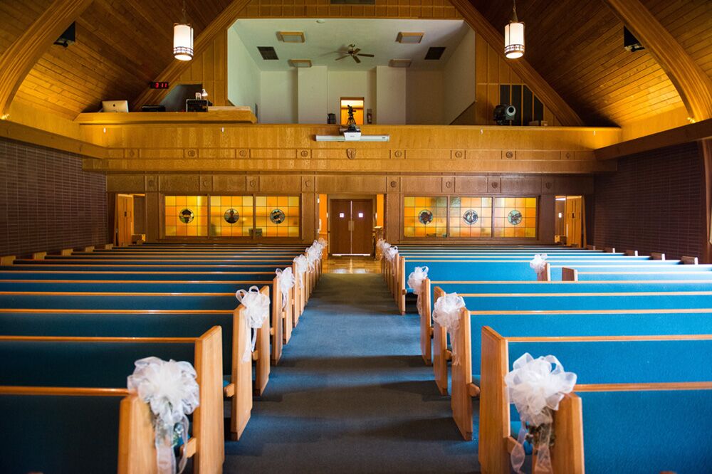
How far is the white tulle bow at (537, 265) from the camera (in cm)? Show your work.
Edge pixels: (538, 253), (538, 274)
Actual span ≈ 24.2 cm
Apparent span = 274 - 253 = 21 px
Focal length ≈ 450 px
Depth = focal length × actual span / apparent span = 450 × 24.2 / 21 = 518.6 cm
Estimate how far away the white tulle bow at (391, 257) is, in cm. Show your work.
Edge pixels: (395, 246), (387, 266)
Actual span ≈ 33.3 cm
Apparent span = √((395 - 387)² + (266 - 246)²) = 22 px
Depth = focal length × actual span / apparent span = 450 × 33.3 / 22 = 681.1 cm
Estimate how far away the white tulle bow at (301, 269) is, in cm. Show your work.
Edge pixels: (300, 254), (303, 281)
Actual span ≈ 31.5 cm
Apparent span = √((303 - 300)² + (281 - 254)²) = 27 px
Depth = focal length × actual span / apparent span = 450 × 31.5 / 27 = 525.0 cm
